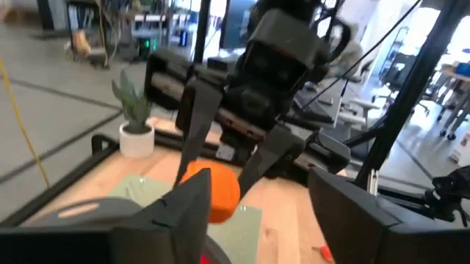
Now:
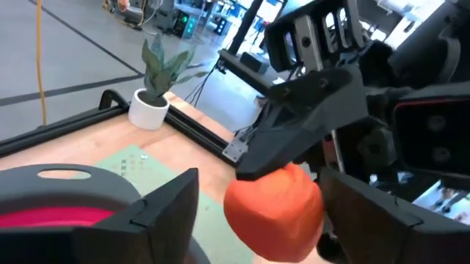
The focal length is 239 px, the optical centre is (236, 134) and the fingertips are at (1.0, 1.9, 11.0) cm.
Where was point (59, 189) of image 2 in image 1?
[78, 221]
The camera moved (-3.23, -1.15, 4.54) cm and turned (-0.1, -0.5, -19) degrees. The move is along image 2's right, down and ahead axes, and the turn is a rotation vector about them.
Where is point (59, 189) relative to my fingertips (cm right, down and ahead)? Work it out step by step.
In image 1: (78, 221)
Lens distortion: small
Corrected for the turn = (78, 221) rotated by (0.1, 0.5, 19) degrees = (62, 165)
Disparity in y = 165 - 189 = -24 px
Pixels from centre = 165 - 134 = 31 px
Depth = (focal length × move down - pixels from centre × move ahead) / disparity = (239 × (-1.15) - 31 × 4.54) / (-24) = (-274.85 - 140.74) / (-24) = -415.59 / (-24) = 17.3 cm
Right of the camera ≈ -13.0 cm
Down from the camera ≈ 4.1 cm
From the fingertips = (right, down, depth) - fingertips = (-13.0, 4.1, 17.3) - (1.0, 1.9, 11.0) = (-14.0, 2.2, 6.3) cm
Would the fingertips close on that exact spot? no
